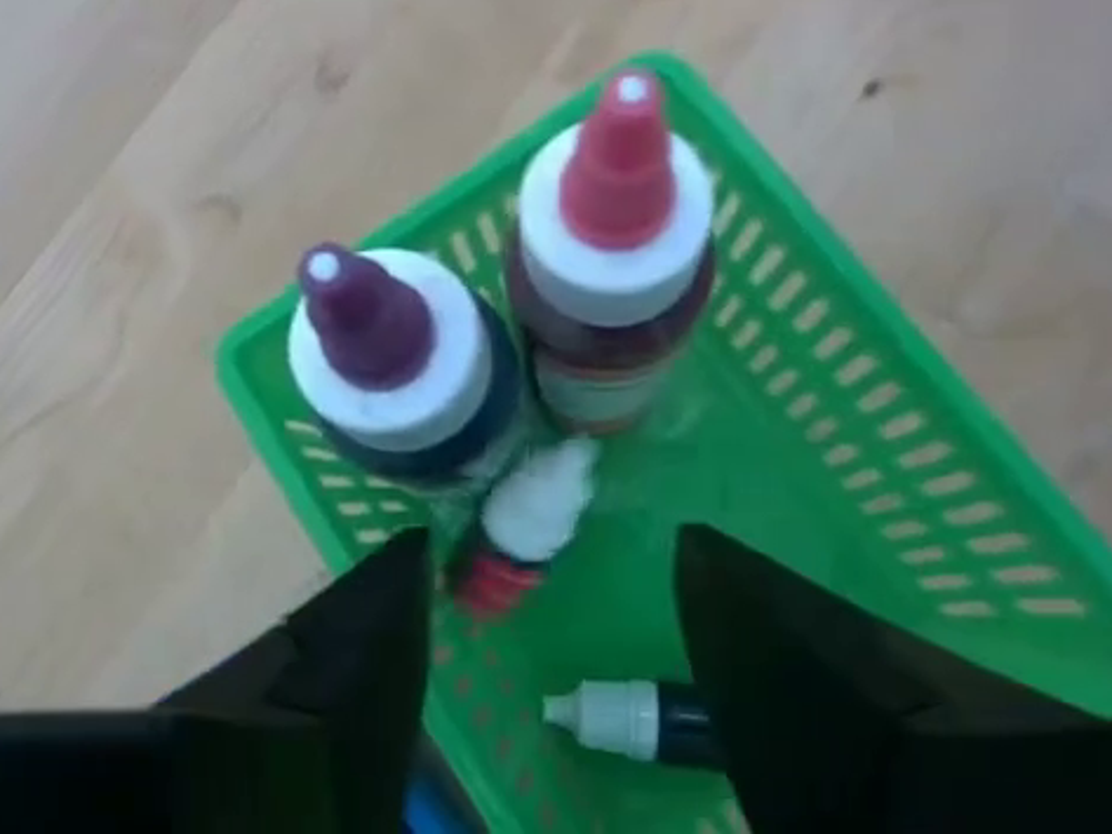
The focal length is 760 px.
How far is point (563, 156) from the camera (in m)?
0.101
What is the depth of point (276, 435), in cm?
14.3
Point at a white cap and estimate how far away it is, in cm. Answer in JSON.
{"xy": [605, 713], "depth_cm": 16.7}
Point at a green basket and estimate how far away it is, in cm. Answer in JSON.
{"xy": [819, 445], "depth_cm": 17.8}
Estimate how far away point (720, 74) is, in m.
0.210
